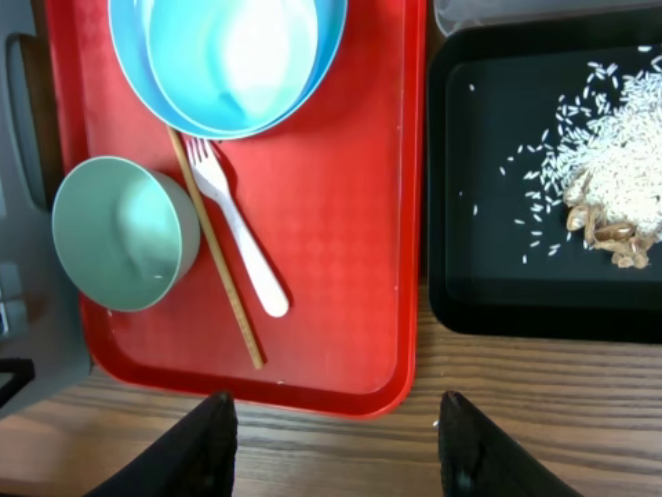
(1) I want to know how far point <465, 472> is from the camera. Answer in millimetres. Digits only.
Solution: 76
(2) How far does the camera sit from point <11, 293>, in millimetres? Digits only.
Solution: 369
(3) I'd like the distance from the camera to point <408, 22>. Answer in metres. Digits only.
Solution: 0.295
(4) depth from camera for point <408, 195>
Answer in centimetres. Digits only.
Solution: 30.9
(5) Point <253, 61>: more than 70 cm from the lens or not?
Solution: Nope
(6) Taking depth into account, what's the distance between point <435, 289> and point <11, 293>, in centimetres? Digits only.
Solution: 34.1
